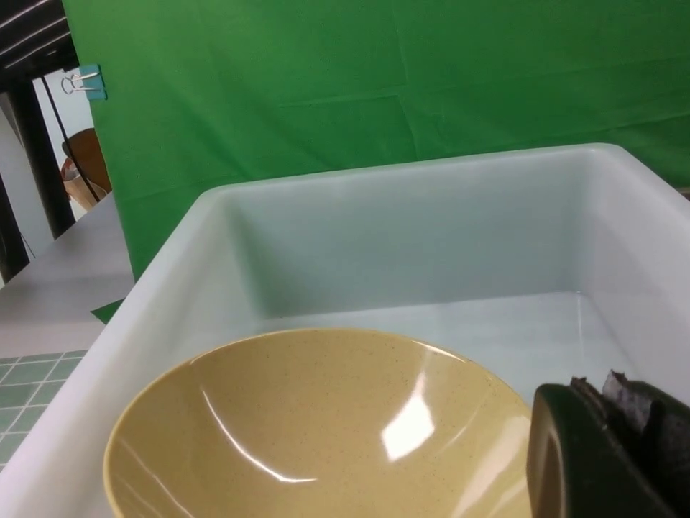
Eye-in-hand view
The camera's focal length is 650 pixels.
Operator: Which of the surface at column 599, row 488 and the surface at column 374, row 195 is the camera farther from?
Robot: the surface at column 374, row 195
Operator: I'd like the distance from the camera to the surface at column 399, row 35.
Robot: 0.614 meters
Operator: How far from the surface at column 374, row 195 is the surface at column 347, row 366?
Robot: 0.240 meters
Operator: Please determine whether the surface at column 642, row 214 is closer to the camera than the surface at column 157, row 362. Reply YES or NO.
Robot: NO
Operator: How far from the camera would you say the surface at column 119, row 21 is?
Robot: 0.626 meters
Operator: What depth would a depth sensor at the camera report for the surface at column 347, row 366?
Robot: 0.434 meters
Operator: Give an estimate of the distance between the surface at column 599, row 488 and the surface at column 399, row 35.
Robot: 0.580 meters
